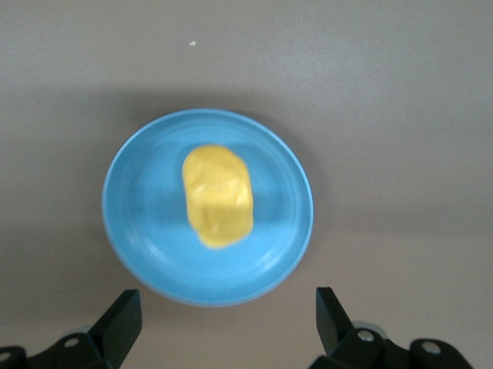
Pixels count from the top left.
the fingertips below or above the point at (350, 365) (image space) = above
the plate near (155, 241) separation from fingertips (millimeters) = 167
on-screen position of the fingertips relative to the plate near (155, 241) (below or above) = below
